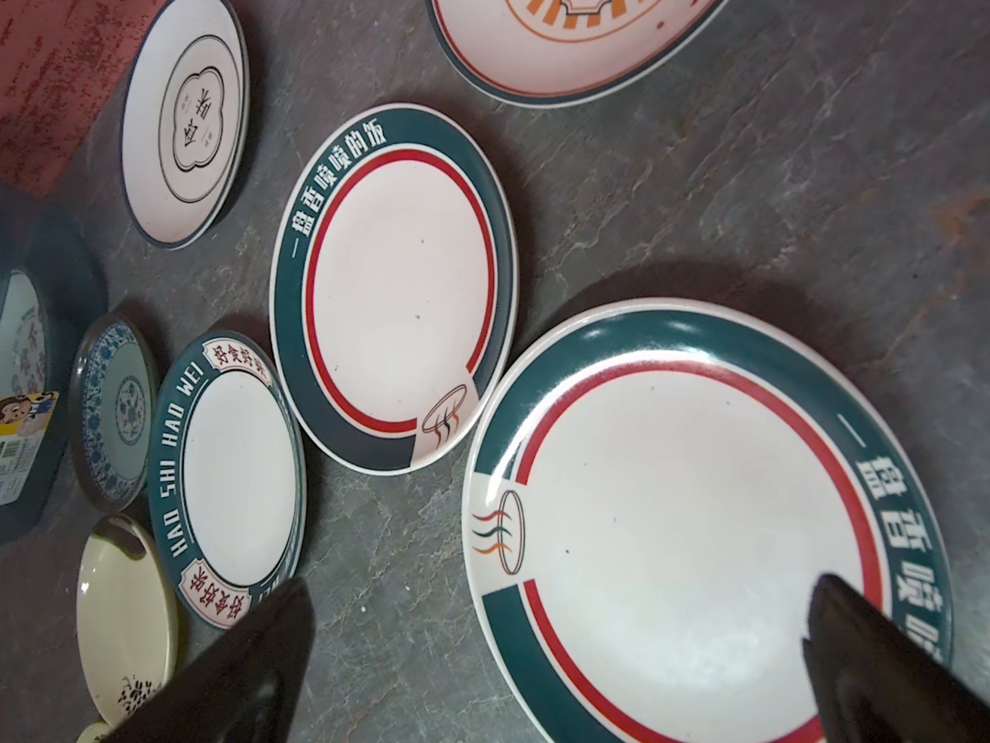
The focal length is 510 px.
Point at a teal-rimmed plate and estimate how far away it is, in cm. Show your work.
Pixel: (689, 471)
Edges: (464, 543), (940, 543)
Size in pixels = 940 - 464 = 476 px
Actual size ~ 18.0 cm
Depth = focal length * actual size / size in pixels = 510 * 18.0 / 476 = 19.3 cm
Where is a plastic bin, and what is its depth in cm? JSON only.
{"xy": [0, 294], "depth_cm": 38.2}
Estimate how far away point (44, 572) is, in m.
0.51
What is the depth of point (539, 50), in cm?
23.6
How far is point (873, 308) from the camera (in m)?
0.18
